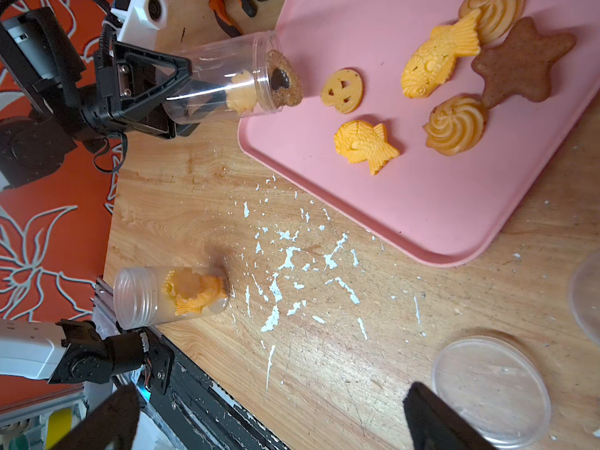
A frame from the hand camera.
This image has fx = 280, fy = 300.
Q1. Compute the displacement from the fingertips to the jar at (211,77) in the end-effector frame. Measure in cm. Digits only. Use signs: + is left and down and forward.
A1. [+6.6, -10.1, +26.5]

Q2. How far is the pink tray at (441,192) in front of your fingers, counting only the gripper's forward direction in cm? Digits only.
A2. 15.2

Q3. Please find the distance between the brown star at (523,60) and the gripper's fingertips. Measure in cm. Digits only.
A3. 24.5

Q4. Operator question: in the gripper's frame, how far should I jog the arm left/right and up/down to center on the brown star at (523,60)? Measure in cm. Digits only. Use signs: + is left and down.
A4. [-16.3, -10.6]

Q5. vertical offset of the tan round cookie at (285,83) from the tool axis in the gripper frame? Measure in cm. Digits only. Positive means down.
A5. -9.6

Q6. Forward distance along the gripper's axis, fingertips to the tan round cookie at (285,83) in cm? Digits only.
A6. 26.5

